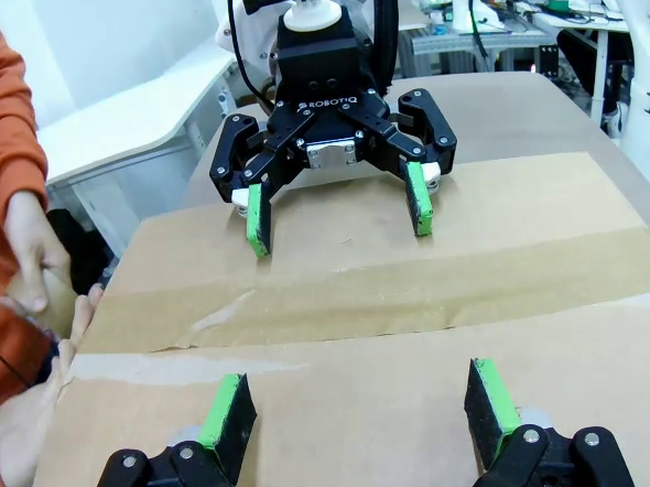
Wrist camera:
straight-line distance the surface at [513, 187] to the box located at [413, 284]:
97 millimeters.
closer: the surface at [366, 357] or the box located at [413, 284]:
The surface at [366, 357].
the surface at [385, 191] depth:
261 millimeters.
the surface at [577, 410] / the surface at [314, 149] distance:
201 millimeters.
